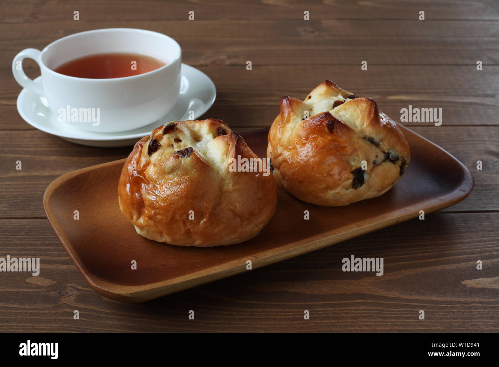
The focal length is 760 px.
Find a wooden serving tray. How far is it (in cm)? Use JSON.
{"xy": [274, 244], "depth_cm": 44.8}
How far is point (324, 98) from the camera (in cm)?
49.6
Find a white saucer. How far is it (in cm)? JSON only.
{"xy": [186, 103], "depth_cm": 58.0}
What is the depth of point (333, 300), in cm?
43.7
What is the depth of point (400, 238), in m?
0.472
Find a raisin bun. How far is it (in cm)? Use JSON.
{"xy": [194, 186], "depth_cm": 43.5}
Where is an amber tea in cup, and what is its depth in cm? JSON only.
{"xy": [109, 66], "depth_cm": 56.2}
